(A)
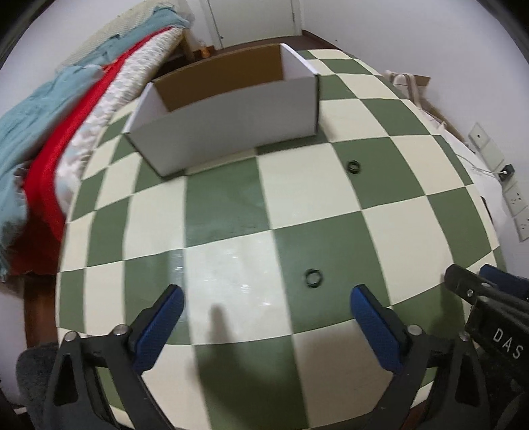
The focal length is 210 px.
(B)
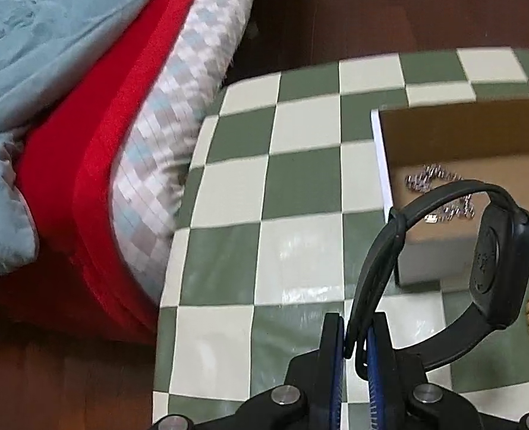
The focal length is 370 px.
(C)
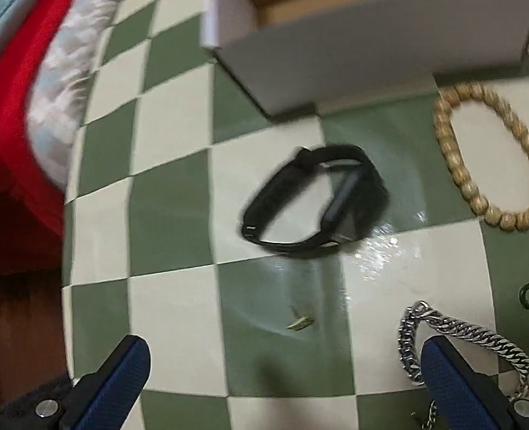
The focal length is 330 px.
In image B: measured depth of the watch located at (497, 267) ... 9.0 centimetres
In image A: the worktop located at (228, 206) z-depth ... 17.6 centimetres
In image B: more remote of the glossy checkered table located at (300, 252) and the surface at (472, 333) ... the glossy checkered table located at (300, 252)
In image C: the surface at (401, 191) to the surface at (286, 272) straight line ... 7.5 centimetres
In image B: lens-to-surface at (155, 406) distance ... 27.6 centimetres
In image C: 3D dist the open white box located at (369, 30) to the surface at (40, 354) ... 127.7 centimetres
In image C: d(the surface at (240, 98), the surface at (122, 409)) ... 19.8 centimetres
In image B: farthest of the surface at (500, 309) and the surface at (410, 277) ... the surface at (410, 277)
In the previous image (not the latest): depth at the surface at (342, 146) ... 35.0 centimetres
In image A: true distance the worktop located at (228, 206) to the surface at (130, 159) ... 18.4 centimetres
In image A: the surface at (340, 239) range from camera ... 14.8 centimetres
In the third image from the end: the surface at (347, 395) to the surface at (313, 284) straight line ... 8.9 centimetres
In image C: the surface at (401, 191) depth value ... 16.3 centimetres
